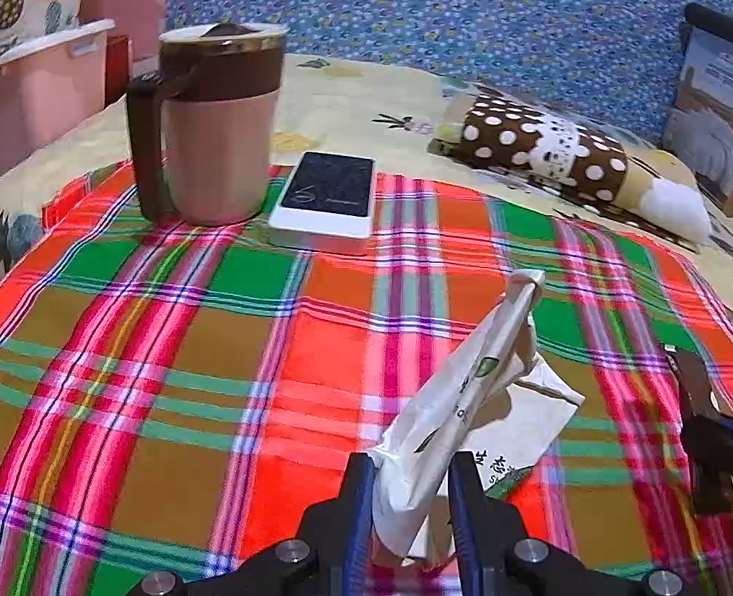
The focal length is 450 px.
Which lies at a shorter distance from the camera: the point at (698, 45) or the point at (703, 249)? the point at (703, 249)
Can you measure the point at (61, 150) to the point at (118, 123) in mm? 111 millimeters
is the point at (118, 123) more distant from the lens than the point at (361, 282) yes
Tell me the distance between the point at (361, 282) and the point at (703, 249). (in mm) 664 millimeters
How far does the point at (61, 150) lie from the point of view of this shot in mm? 502 millimeters
Work out which of the point at (119, 564) and the point at (531, 501) is closer to the camera. the point at (119, 564)
